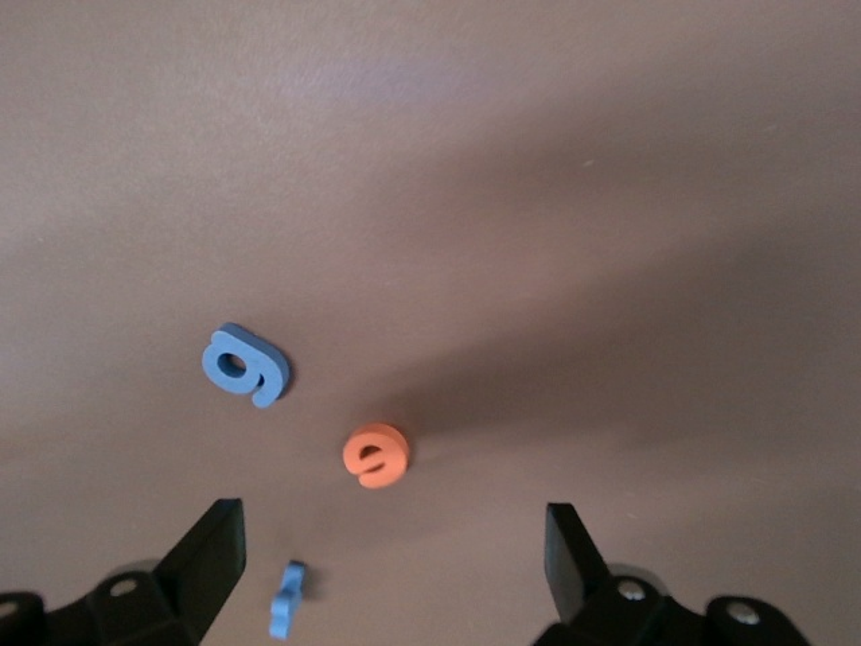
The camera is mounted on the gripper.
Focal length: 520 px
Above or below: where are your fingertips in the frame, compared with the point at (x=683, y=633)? above
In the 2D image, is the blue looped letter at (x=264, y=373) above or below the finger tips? above
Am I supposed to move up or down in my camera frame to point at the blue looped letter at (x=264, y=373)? up
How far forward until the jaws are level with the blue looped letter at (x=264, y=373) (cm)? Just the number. 4.2
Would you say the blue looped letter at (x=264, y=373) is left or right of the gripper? left
